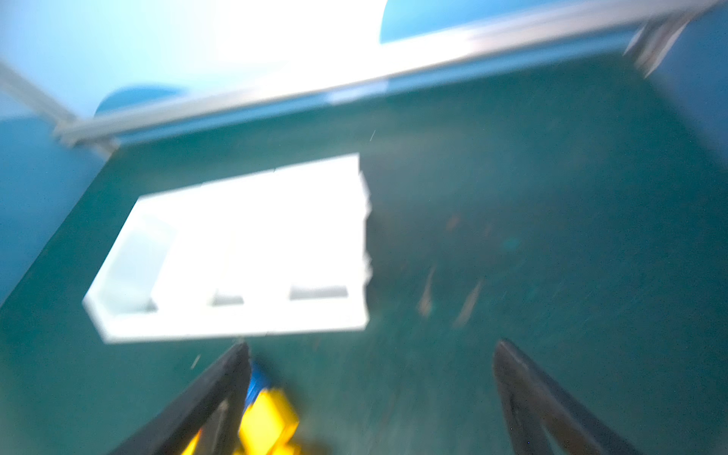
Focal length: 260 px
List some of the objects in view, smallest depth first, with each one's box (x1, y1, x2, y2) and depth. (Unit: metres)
1. yellow block: [239, 389, 299, 455], 0.249 m
2. white plastic tray: [84, 155, 371, 343], 0.371 m

